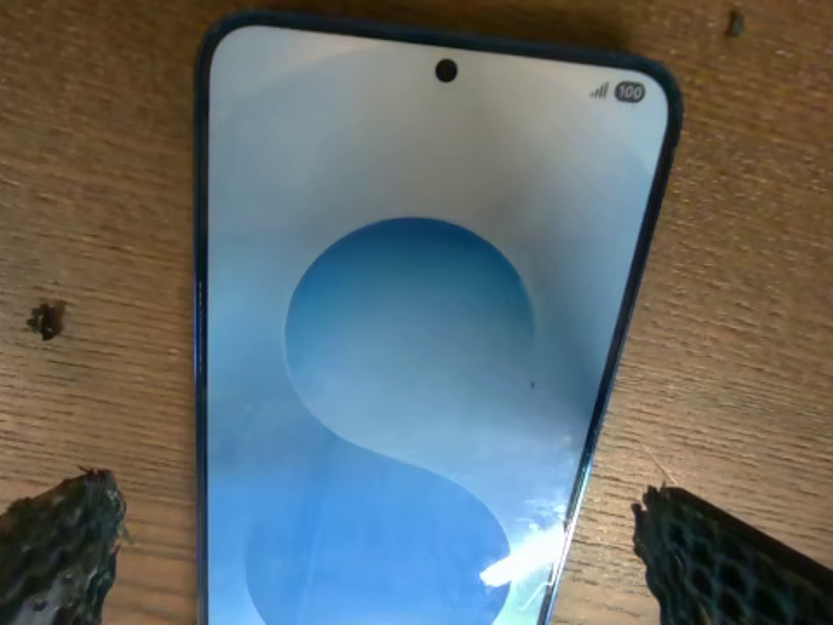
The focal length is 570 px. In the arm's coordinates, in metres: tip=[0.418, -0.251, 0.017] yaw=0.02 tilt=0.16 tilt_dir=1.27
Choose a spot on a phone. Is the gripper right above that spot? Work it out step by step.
Phone: at (434, 164)
Spot straight below the gripper: (382, 464)
Error right in the picture ≈ 0.008 m
Error up in the picture ≈ 0.057 m
Picture right, in the arm's axes = (cos(yaw), sin(yaw)) = (cos(0.02), sin(0.02)) = (1.000, 0.020)
Picture up, in the arm's axes = (-sin(yaw), cos(yaw)) = (-0.020, 1.000)
Move = error right * picture right + error up * picture up = 0.008 * (1.000, 0.020) + 0.057 * (-0.020, 1.000) = (0.007, 0.057) m
Target = tip + move = (0.418, -0.251) + (0.007, 0.057) = (0.425, -0.194) m
Length of the move = sqrt(0.007^2 + 0.057^2) = 0.057 m
Lined up (within 0.02 m)? 0.057 >= 0.02, so no
